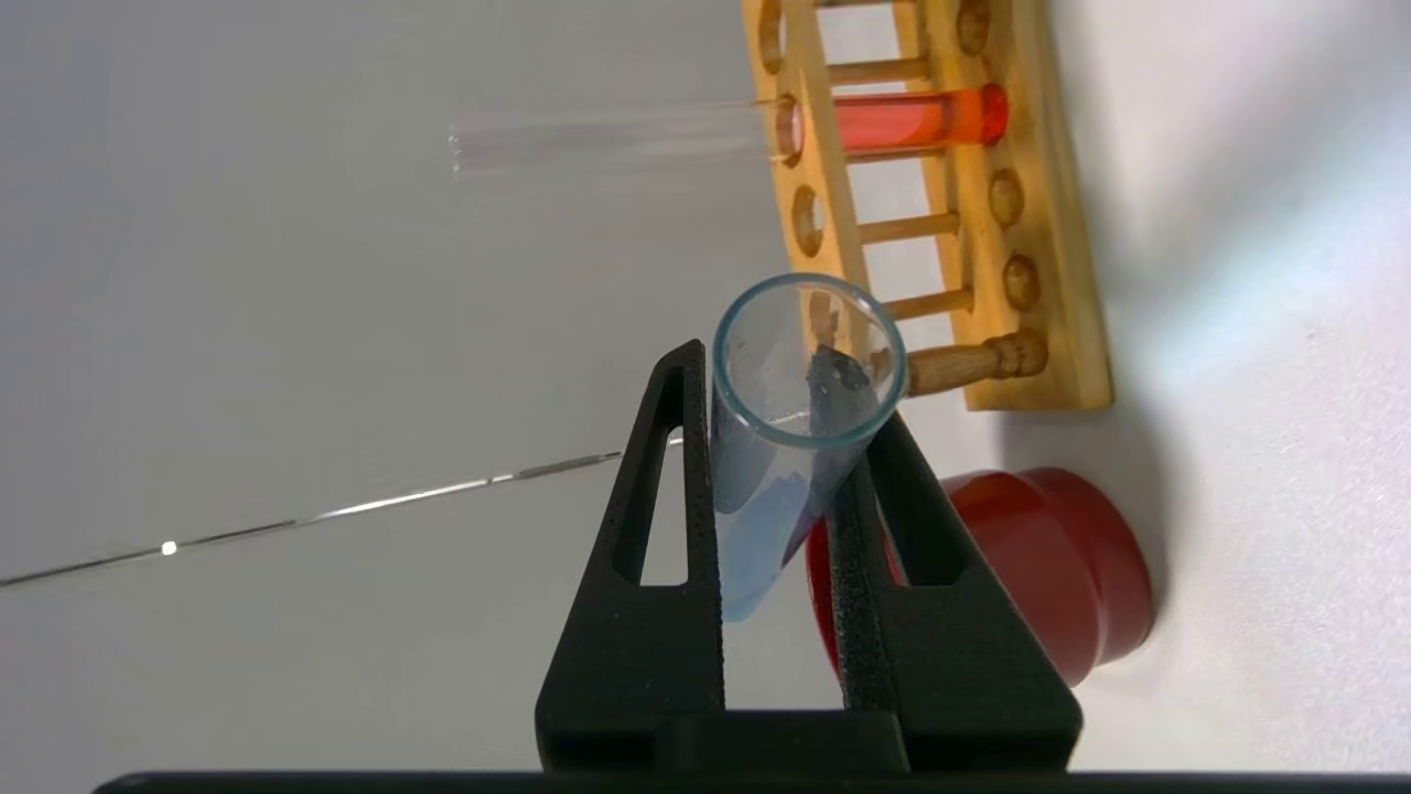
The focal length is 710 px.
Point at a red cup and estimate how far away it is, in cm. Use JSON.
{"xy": [1051, 533], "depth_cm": 22.9}
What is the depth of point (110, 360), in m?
0.36
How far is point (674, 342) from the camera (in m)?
0.43
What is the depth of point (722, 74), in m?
0.43
